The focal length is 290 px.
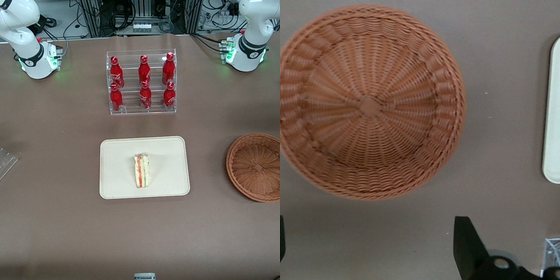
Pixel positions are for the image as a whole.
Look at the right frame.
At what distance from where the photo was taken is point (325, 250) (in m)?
0.55

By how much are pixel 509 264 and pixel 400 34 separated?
0.38 metres

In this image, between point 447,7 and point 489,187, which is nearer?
point 447,7

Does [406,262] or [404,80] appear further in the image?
[406,262]

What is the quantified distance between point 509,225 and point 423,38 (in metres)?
0.39

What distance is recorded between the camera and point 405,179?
47.3cm

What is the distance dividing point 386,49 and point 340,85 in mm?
93

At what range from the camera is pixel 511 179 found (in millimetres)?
551

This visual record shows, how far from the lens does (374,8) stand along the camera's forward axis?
0.38 metres

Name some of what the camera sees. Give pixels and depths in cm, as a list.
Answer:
- basket (366,101): 46.3 cm

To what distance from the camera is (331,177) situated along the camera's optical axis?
46.0 centimetres

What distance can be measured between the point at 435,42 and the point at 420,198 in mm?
280

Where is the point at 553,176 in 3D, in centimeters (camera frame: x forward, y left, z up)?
(55.5, -24.3, -6.7)

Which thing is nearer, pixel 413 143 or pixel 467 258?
pixel 467 258

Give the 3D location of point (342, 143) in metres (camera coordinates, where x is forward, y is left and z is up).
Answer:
(0.476, 0.130, -0.005)

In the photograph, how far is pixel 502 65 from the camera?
1.585ft

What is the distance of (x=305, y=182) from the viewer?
0.50m

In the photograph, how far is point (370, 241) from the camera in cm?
55.6
